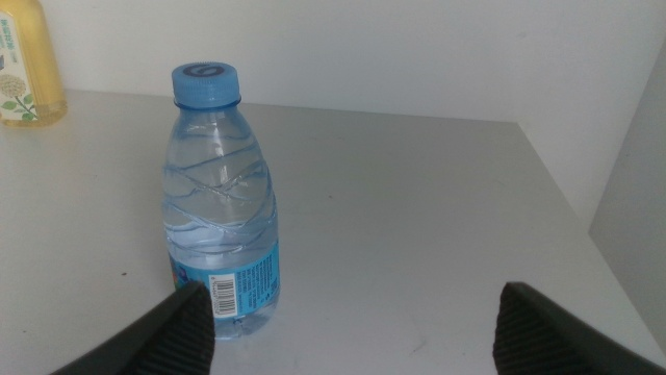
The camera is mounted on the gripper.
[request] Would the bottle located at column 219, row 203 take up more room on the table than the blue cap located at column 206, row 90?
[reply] yes
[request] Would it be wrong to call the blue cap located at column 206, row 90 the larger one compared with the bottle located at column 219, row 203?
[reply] yes
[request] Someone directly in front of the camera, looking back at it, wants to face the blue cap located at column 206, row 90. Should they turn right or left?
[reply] right
